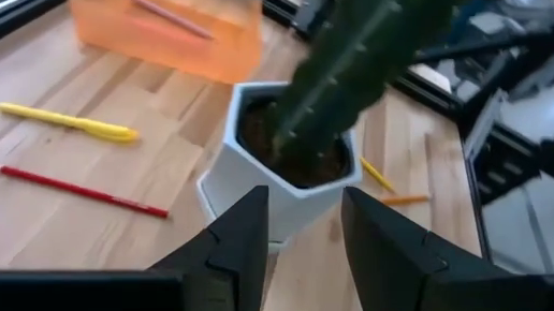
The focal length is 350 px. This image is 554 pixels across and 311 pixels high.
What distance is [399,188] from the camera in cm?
55.4

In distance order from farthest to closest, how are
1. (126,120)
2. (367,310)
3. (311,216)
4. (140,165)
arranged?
(126,120), (140,165), (311,216), (367,310)

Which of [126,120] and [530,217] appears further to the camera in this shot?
[530,217]

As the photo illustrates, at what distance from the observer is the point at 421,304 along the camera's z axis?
0.062 m

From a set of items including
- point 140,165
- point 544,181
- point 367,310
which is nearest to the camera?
point 367,310

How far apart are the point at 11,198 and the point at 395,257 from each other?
36.4cm

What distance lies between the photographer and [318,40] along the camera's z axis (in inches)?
10.21

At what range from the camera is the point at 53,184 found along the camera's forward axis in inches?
13.30

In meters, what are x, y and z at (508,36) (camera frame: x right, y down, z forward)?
(0.419, -0.215, 0.614)

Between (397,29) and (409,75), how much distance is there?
597 mm

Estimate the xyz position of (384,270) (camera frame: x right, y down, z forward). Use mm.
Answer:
(23, 25, 76)

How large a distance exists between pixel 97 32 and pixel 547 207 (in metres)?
3.114

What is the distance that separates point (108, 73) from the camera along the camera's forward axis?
44.7 cm

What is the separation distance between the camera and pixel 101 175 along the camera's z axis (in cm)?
36.5

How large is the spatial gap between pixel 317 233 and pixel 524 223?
2484mm

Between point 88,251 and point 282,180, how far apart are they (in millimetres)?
193

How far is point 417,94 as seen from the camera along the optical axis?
743mm

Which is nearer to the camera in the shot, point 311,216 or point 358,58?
point 358,58

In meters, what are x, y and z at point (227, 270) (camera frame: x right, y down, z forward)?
(-0.008, 0.019, 0.059)

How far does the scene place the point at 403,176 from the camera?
1.886ft

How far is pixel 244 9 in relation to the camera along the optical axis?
2.046 ft

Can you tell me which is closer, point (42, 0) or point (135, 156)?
point (135, 156)

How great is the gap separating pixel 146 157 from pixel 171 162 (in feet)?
0.092
